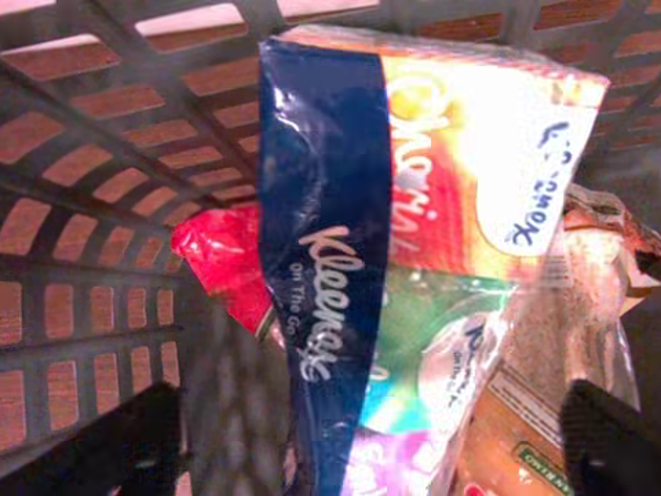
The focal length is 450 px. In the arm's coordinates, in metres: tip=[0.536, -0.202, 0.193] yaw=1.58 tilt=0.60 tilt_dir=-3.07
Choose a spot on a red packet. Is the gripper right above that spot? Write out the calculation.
Red packet: pixel (223, 262)
Going straight down, the gripper lands at: (398, 347)
Gap right in the picture ≈ -0.085 m
Gap up in the picture ≈ 0.043 m
Picture right, in the arm's axes = (cos(yaw), sin(yaw)) = (cos(1.58), sin(1.58)) = (-0.009, 1.000)
Picture up, in the arm's axes = (-sin(yaw), cos(yaw)) = (-1.000, -0.009)
Move = gap right × picture right + gap up × picture up = -0.085 × (-0.009, 1.000) + 0.043 × (-1.000, -0.009) = (-0.042, -0.085) m
New position = tip + move = (0.536, -0.202) + (-0.042, -0.085) = (0.494, -0.287) m
Distance to move = √((-0.042)² + (-0.085)²) = 0.095 m
Lined up (within 0.02 m)? 0.095 ≥ 0.02, so no
